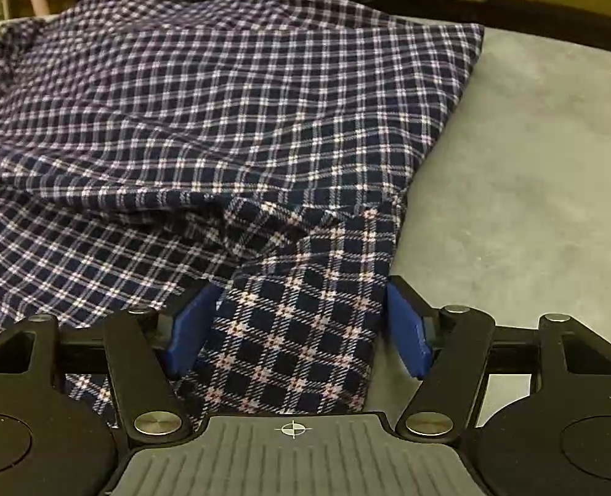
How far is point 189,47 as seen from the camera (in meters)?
0.282

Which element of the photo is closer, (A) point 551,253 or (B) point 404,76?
(A) point 551,253

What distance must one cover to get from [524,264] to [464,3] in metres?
1.158

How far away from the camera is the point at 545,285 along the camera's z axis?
16.4 cm

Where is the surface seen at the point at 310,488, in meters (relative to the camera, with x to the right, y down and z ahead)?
(0.001, 0.030, 0.053)

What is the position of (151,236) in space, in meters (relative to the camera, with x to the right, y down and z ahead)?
(-0.070, -0.004, 0.202)

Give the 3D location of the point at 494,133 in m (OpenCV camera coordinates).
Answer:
(0.100, -0.059, 0.224)

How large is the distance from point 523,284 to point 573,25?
1.201 metres

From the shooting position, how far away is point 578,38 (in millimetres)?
1020

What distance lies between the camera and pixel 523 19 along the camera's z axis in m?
1.043

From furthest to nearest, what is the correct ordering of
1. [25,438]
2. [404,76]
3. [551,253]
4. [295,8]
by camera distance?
[295,8]
[404,76]
[551,253]
[25,438]

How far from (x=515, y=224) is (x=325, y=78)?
0.140 m

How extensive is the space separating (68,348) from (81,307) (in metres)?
0.107

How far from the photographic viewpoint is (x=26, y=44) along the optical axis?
356 millimetres

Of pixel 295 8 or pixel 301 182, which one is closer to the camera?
pixel 301 182

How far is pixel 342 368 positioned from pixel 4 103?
0.333 metres

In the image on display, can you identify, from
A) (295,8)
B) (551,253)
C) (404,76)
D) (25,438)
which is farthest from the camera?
(295,8)

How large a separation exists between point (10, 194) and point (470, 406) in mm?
256

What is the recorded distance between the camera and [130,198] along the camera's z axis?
19.7 centimetres

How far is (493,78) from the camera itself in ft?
0.845

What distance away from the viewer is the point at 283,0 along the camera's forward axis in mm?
316

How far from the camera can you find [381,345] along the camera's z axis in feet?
0.519

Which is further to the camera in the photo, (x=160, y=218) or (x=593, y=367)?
(x=160, y=218)
